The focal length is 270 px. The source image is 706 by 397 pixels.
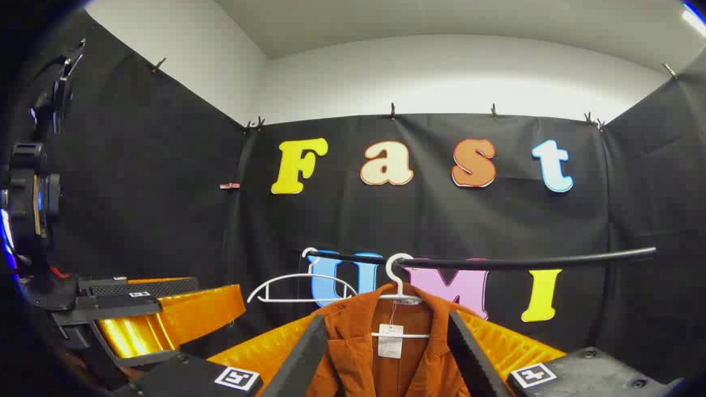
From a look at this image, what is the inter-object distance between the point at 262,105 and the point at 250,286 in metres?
1.824

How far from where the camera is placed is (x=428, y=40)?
1.961m

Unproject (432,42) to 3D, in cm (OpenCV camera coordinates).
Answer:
(69.7, -169.3, 193.7)

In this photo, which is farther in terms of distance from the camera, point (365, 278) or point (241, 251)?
point (241, 251)

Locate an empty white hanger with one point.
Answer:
[302,290]

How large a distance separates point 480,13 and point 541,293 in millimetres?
2562

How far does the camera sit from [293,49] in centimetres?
231.7

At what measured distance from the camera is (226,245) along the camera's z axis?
3.882ft

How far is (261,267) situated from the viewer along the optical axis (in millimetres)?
1145

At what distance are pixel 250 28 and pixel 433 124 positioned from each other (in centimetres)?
229.4

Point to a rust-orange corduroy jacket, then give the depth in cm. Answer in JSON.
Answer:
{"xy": [390, 383], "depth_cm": 41.3}

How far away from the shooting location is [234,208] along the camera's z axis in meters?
1.249

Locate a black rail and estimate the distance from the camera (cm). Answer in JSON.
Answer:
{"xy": [511, 264], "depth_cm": 30.0}

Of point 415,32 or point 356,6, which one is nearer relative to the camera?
point 356,6

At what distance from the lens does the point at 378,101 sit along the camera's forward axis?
1804mm

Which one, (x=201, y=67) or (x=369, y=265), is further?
(x=201, y=67)

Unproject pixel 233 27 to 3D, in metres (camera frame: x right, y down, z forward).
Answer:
(-1.309, -1.954, 1.851)

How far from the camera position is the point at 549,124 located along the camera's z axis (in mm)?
1006

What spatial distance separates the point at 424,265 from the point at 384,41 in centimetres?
254.0

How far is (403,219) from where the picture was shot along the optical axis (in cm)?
105.8
